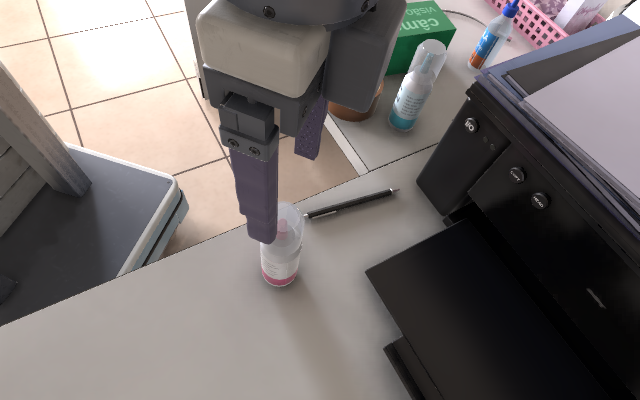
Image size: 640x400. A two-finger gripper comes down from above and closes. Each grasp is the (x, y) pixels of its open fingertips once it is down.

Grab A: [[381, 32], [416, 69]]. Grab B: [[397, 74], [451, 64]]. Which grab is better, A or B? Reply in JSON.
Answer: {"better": "B", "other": "finger_hits_object"}

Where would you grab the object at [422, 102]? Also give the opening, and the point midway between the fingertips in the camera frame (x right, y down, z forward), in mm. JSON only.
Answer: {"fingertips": [[402, 59], [446, 76]], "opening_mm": 58, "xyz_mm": [130, -164, 453]}

